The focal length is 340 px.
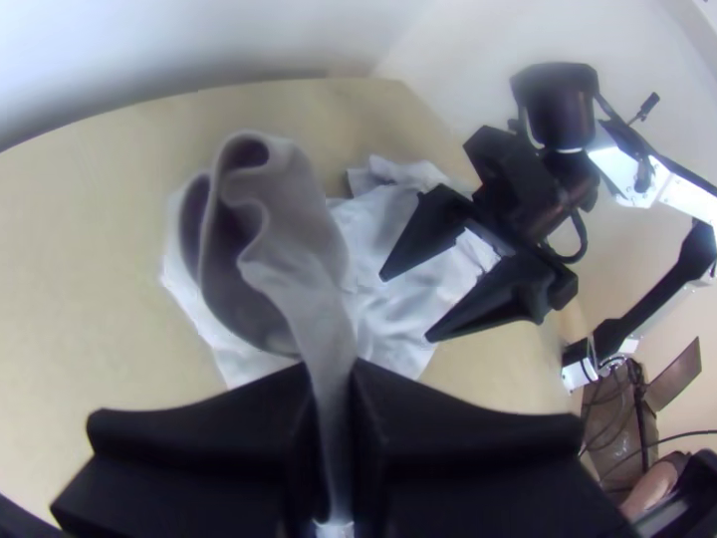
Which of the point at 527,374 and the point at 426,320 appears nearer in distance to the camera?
the point at 426,320

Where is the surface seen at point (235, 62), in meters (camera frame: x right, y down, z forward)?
(-0.240, -0.421, 0.572)

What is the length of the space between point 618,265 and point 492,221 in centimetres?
147.6

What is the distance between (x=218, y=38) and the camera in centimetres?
48.2

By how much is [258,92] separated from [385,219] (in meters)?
0.246

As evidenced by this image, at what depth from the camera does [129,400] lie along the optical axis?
0.168 metres

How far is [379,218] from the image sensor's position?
0.328m

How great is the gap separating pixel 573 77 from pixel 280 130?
0.315 metres

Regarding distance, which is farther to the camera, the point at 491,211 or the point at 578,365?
the point at 578,365

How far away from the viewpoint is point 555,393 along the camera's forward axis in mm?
477

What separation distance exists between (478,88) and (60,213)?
54.20 inches

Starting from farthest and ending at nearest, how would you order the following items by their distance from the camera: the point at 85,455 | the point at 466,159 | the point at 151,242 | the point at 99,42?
the point at 466,159, the point at 99,42, the point at 151,242, the point at 85,455

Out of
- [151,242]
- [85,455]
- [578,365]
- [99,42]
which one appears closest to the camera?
[85,455]

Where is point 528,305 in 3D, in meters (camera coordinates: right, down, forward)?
(0.116, 0.024, 0.214)

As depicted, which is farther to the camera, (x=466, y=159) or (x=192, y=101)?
(x=466, y=159)

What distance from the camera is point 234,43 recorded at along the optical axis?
521 mm

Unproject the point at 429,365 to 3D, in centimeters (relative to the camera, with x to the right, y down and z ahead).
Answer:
(7.3, 9.7, 33.5)

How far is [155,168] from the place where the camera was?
255mm

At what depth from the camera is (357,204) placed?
12.98 inches

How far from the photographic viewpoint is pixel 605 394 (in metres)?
0.748

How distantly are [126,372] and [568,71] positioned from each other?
0.373 metres

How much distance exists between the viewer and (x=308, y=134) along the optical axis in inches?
15.82

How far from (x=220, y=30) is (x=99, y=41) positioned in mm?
231
